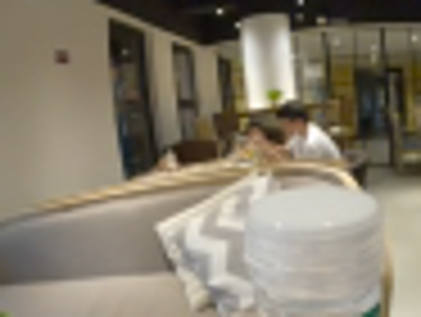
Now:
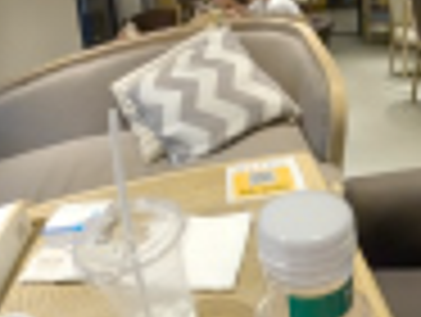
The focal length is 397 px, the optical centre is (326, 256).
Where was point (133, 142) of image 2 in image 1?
[179, 288]
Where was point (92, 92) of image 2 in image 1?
[137, 231]
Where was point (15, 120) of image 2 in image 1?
[58, 245]
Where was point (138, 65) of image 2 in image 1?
[183, 208]
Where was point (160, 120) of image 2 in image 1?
[206, 269]
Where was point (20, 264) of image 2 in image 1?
out of view
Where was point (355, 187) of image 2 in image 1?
out of view
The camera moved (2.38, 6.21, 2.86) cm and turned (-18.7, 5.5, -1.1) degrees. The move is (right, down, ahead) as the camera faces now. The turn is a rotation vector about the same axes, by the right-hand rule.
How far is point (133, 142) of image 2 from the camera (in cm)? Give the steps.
Match in image 1: (179, 288)
Lens distortion: too large to triangulate
Depth ≈ 115.3 cm
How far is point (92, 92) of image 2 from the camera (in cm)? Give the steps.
Match in image 1: (137, 231)
Lens distortion: too large to triangulate
Depth ≈ 115.7 cm
